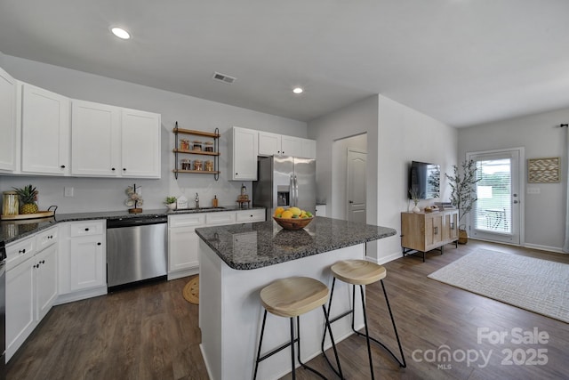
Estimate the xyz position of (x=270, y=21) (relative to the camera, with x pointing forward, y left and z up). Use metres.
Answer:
(1.96, 0.13, 1.53)

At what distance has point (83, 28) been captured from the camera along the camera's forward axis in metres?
2.03

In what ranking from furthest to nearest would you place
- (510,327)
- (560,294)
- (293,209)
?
(560,294) → (510,327) → (293,209)

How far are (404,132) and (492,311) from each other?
290cm

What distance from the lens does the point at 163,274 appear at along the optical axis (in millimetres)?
2818

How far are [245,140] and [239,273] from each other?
9.27 feet

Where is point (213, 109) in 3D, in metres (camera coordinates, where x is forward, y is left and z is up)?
(3.76, 1.24, 1.40)

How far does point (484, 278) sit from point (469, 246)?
2.02m

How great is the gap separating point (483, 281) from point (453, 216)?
187cm

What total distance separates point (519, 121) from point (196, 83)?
21.2 feet

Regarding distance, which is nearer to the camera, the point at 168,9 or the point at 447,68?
the point at 168,9

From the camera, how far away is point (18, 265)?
1569mm

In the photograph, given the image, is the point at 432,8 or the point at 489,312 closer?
the point at 432,8

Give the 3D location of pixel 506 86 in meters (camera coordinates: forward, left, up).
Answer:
(3.20, -3.30, 1.53)

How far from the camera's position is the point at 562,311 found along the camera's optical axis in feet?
7.06

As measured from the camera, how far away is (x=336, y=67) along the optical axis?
2695 mm

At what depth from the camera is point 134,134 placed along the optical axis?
9.30ft

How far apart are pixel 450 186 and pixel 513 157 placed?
1.26 meters

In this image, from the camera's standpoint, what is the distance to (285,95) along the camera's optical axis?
3.52m

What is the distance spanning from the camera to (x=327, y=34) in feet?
6.92

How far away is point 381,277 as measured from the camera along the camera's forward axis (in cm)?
144

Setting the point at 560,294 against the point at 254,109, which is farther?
the point at 254,109

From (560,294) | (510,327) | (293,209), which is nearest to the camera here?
(293,209)
